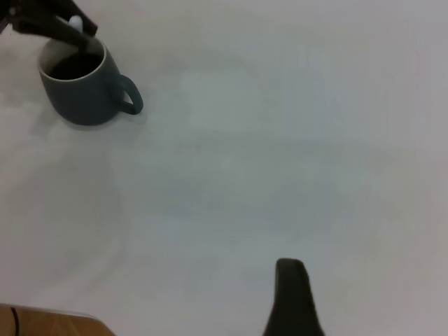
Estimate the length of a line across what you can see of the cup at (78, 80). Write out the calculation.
True size: about 8.9 cm
Edge pixels: (45, 90), (117, 70)
Size in the image = sqrt((117 - 45)^2 + (90 - 70)^2) = 75 px
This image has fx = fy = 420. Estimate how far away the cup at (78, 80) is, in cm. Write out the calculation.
Distance = focal length * true size / size in the image = 420 * 8.9 / 75 = 49.8 cm
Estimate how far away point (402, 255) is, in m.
0.48
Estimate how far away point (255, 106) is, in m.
0.58
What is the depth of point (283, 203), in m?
0.51
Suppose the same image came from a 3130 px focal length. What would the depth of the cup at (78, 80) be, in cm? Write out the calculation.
Distance = focal length * true size / size in the image = 3130 * 8.9 / 75 = 371.4 cm
